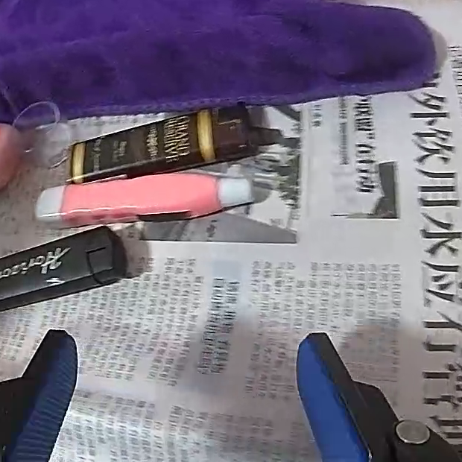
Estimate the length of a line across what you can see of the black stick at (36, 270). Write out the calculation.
Actual span ≈ 2.1 cm
Edge pixels: (31, 248), (45, 301)
Span in pixels = √((45 - 31)² + (301 - 248)²) = 55 px
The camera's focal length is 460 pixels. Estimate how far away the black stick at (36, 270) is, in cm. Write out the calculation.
Distance = focal length × actual span / span in pixels = 460 × 2.1 / 55 = 17.6 cm
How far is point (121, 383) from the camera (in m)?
0.15
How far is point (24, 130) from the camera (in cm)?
21.1
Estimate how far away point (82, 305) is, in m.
0.17
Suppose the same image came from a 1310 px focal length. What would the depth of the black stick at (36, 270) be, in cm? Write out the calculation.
Distance = focal length × actual span / span in pixels = 1310 × 2.1 / 55 = 50.0 cm
